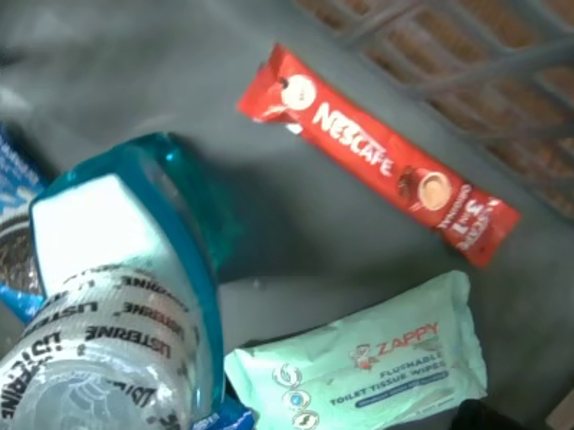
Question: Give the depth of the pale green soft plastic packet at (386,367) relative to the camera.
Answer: 236 mm.

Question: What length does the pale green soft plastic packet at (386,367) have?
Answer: 119 mm.

